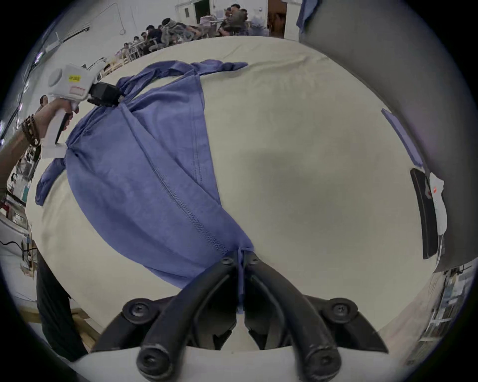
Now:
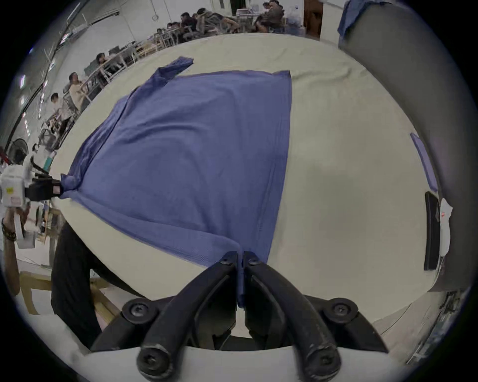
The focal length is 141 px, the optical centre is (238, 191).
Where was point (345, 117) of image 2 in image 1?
[298, 100]
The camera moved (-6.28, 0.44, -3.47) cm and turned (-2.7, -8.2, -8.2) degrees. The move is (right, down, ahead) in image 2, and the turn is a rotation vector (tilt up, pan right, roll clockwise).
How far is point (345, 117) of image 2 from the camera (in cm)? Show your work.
In image 1: (298, 100)
Lens distortion: too large to triangulate
Depth ≈ 19.2 cm
